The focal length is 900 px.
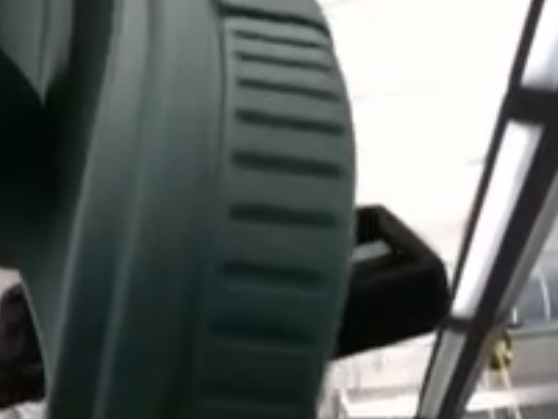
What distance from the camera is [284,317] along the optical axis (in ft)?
0.270

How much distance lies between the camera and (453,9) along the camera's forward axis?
3.274 meters

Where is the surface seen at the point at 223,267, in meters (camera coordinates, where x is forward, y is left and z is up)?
(0.081, 0.005, -0.005)

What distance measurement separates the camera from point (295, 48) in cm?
9.0

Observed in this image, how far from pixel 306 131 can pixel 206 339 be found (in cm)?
2.1

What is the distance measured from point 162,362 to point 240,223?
1.4 cm

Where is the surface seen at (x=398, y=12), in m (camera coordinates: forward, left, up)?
(3.238, -0.362, 0.637)

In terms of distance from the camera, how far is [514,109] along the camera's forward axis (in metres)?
2.202

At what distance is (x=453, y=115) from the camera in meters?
3.792

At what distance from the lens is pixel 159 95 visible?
86mm

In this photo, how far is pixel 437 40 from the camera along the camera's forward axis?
11.103 feet

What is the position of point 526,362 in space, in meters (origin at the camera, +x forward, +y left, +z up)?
(5.337, -1.310, -0.853)

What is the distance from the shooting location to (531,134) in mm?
2250

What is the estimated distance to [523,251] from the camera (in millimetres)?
2790
